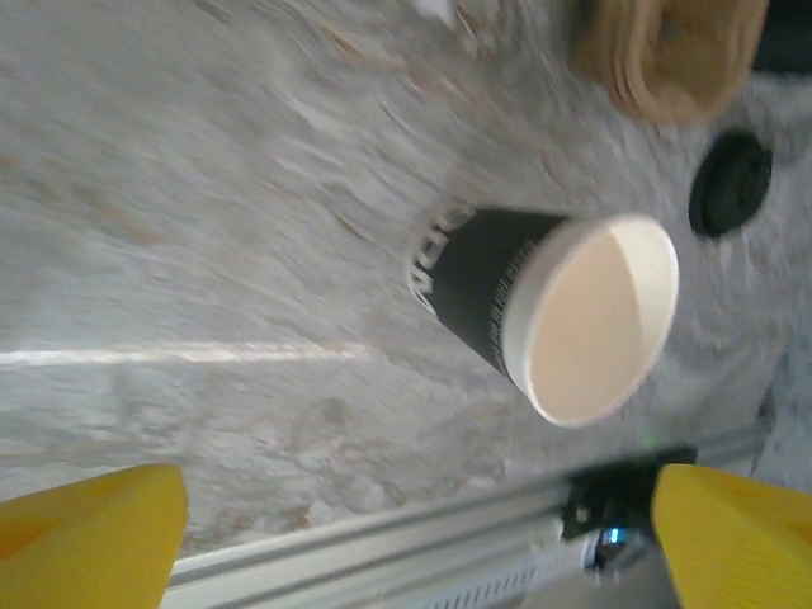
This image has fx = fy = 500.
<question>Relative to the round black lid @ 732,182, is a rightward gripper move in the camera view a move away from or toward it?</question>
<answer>toward</answer>
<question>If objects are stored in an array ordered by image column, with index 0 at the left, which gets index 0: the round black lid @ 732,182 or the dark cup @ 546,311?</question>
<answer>the dark cup</answer>
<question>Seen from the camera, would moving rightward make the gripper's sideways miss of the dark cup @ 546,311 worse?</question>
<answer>no</answer>
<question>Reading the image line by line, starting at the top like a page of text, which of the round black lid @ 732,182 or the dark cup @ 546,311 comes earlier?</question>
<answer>the round black lid</answer>
